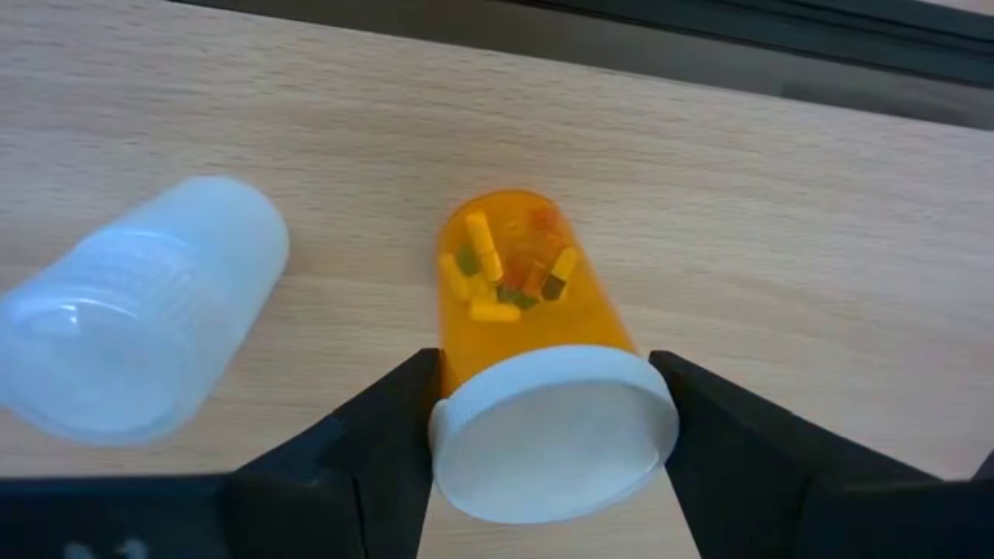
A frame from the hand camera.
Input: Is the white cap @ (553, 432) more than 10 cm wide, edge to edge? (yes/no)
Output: No.
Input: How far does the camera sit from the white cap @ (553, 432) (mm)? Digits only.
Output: 81
